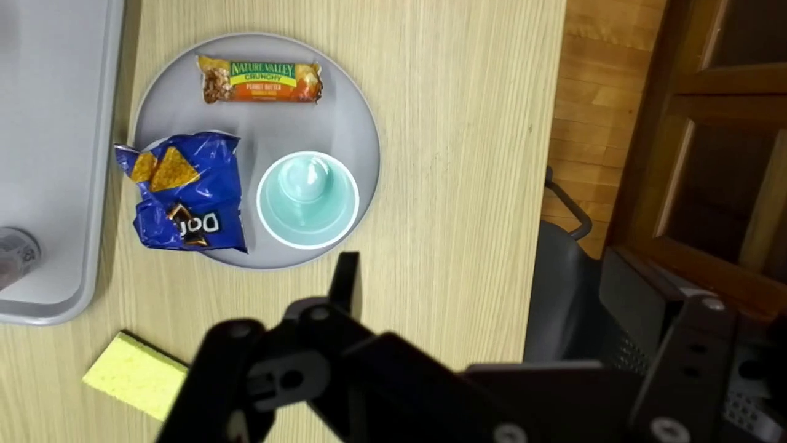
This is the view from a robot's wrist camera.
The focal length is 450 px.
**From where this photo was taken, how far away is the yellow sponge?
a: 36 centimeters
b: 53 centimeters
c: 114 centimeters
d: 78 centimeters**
b

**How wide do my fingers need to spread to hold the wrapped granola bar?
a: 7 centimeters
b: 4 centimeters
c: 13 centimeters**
b

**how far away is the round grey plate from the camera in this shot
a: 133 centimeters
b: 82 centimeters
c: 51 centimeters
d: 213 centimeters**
c

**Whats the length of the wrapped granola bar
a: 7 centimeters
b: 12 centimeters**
b

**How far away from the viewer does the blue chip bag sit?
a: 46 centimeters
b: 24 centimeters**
a

